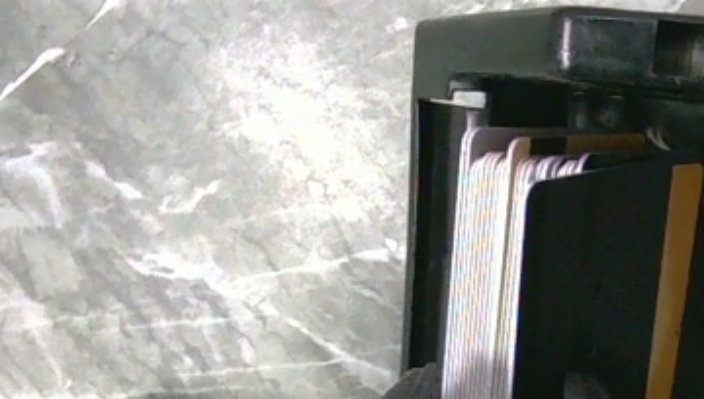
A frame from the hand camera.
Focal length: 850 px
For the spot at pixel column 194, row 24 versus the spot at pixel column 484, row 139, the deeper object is the spot at pixel column 194, row 24.
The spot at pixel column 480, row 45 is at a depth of 0.13 metres.
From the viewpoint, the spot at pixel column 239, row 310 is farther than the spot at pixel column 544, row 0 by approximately 0.05 metres.
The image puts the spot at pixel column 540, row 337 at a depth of 0.12 metres.
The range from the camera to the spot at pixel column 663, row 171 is 0.13 metres.
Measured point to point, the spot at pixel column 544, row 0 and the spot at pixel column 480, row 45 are 0.07 metres apart.
